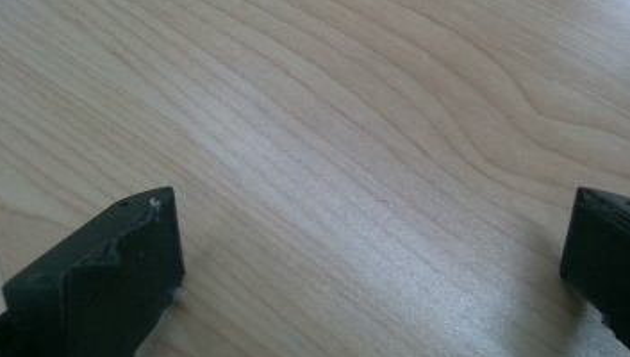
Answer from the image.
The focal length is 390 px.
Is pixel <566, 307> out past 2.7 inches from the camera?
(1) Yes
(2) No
(1) Yes
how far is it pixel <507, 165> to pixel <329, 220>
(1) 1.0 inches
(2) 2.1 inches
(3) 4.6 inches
(2) 2.1 inches
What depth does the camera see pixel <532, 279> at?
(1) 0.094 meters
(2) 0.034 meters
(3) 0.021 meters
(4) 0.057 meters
(1) 0.094 meters
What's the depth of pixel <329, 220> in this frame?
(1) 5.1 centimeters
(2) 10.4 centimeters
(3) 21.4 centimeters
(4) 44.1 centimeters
(2) 10.4 centimeters
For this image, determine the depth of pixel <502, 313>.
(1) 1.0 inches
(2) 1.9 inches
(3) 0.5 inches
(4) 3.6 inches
(4) 3.6 inches
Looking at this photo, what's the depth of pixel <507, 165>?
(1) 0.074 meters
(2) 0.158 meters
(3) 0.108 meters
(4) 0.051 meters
(3) 0.108 meters
